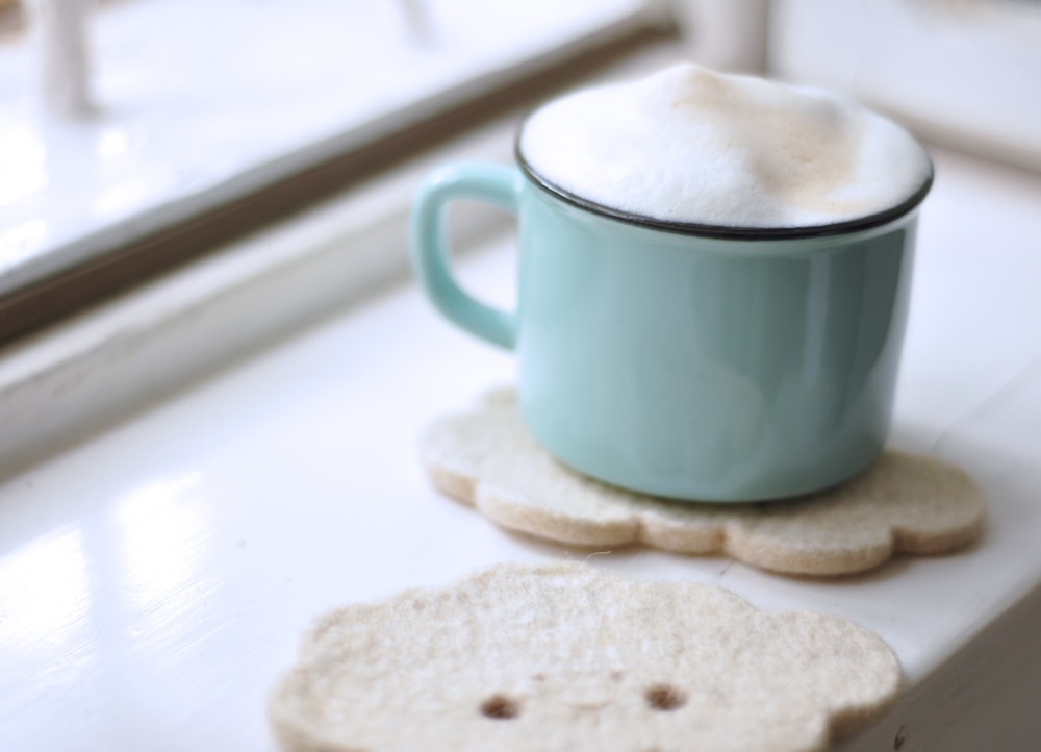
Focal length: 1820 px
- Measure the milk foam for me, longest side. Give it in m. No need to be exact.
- About 0.09 m.
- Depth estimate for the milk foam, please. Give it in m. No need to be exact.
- About 0.38 m.
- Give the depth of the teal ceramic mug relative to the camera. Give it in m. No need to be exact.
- About 0.38 m.
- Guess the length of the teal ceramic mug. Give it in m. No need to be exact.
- About 0.10 m.
